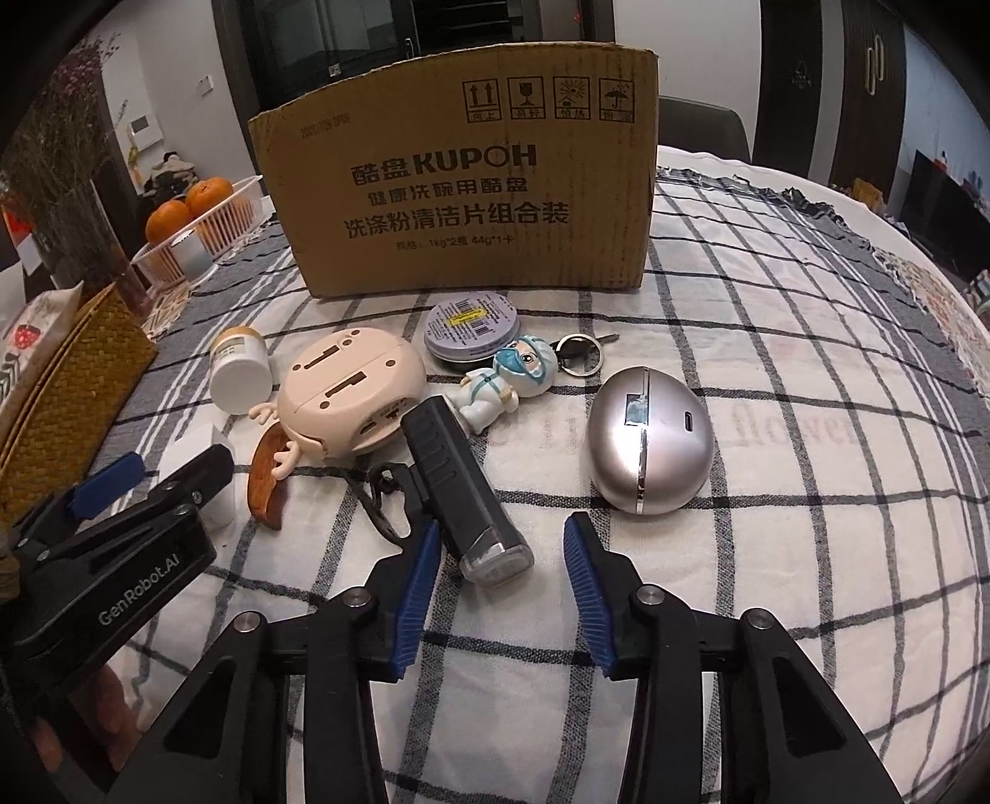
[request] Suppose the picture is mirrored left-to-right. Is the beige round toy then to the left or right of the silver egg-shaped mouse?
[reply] right
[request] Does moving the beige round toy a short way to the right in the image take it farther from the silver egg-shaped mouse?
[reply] no
